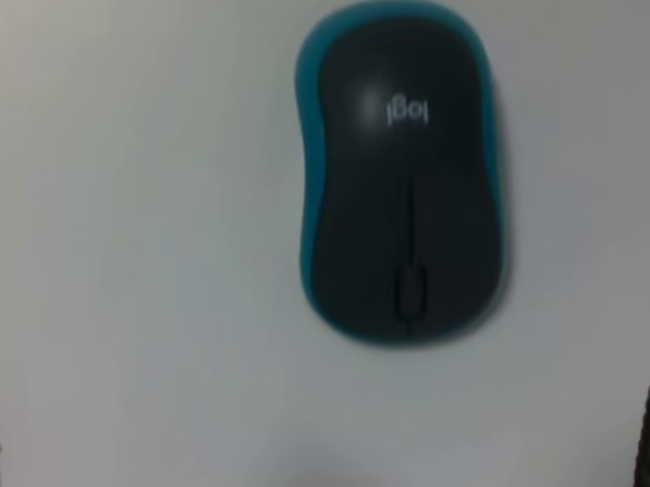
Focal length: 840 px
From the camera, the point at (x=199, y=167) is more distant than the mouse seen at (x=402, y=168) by 4.2 cm.
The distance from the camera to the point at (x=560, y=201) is 26.8 cm.
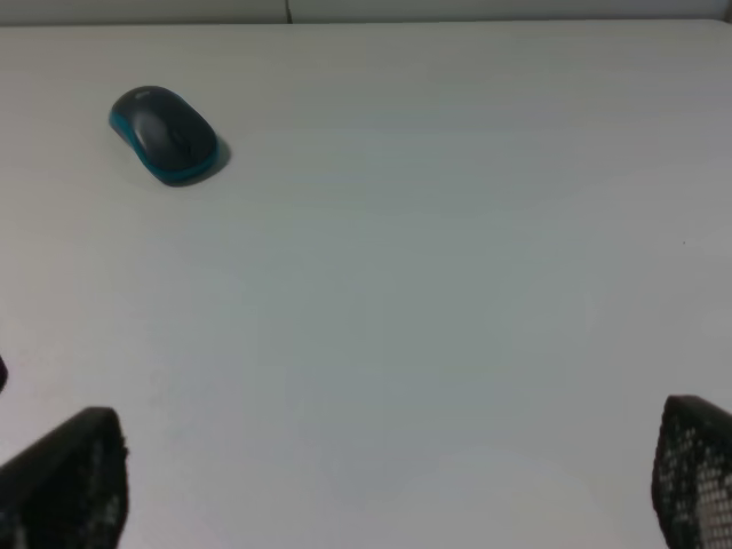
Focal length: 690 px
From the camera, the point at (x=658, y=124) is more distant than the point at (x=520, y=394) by 16.4 cm.
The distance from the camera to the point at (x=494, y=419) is 40.8 cm.
